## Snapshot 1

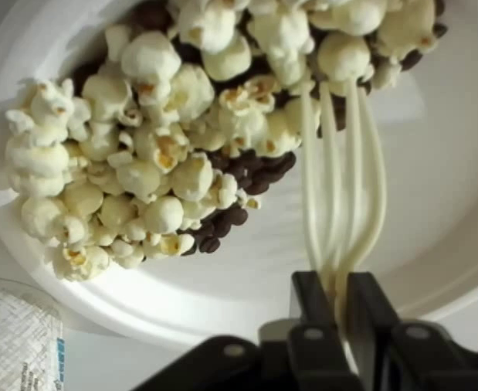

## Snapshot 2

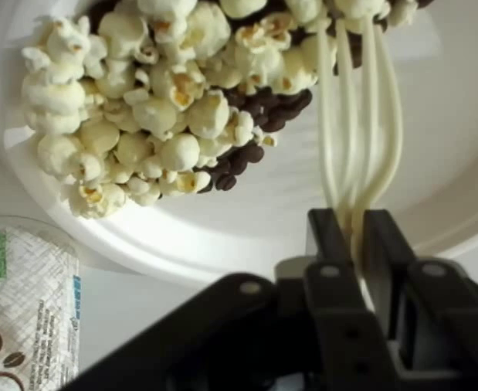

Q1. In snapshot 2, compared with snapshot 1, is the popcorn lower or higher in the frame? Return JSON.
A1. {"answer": "higher"}

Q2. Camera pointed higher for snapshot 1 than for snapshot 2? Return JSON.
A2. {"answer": "yes"}

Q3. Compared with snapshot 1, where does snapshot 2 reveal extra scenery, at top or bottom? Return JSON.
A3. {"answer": "bottom"}

